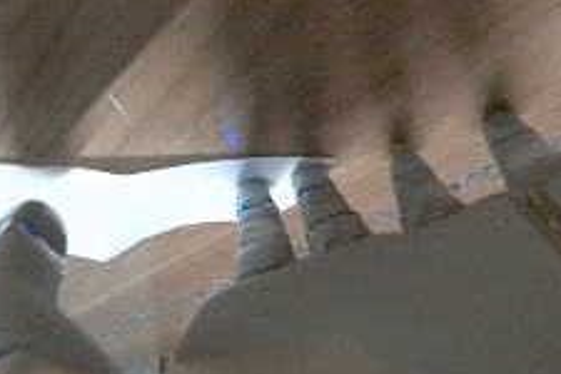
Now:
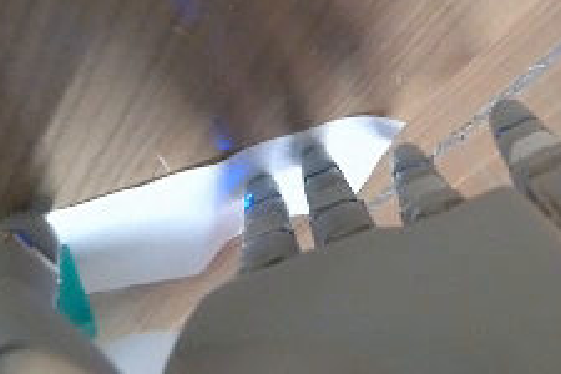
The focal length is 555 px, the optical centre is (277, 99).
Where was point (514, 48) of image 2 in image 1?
out of view
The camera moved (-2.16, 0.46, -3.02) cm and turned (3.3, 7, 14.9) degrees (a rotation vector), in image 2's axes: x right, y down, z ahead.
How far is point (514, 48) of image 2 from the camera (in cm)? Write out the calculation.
Same point in image 1: out of view, so can't triangulate
Estimated depth ≈ 23.0 cm
